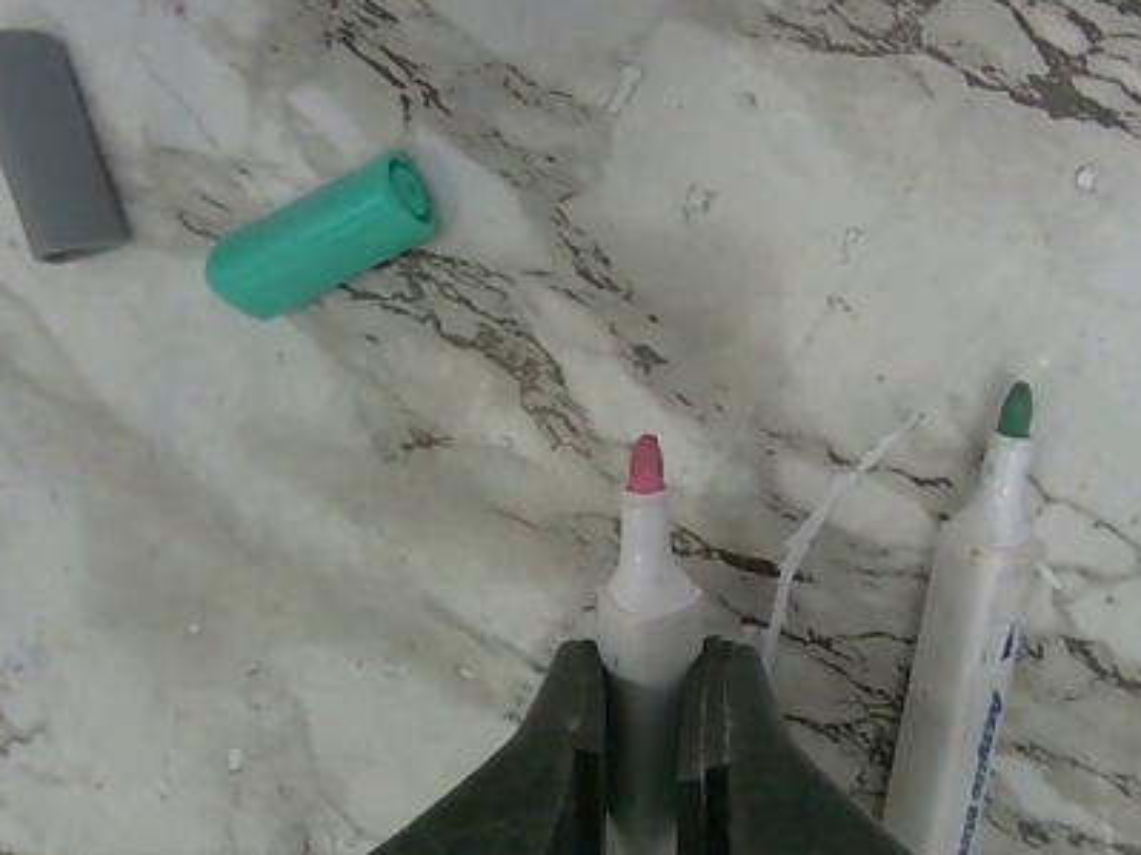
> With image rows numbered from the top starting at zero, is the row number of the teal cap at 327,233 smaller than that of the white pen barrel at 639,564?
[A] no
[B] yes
[B] yes
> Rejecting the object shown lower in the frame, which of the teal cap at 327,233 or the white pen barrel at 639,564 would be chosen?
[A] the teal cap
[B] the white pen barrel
[A] the teal cap
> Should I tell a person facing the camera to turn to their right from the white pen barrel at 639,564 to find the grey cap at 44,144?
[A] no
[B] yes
[B] yes
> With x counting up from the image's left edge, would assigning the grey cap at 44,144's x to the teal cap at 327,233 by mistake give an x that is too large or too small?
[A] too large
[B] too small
[B] too small
